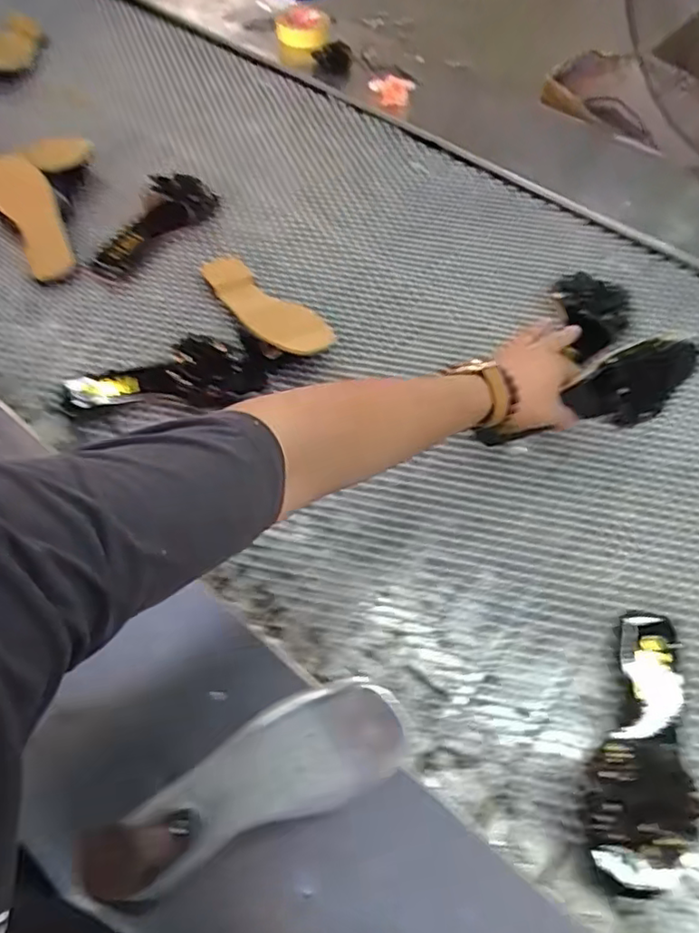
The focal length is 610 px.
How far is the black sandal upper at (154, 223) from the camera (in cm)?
94.4
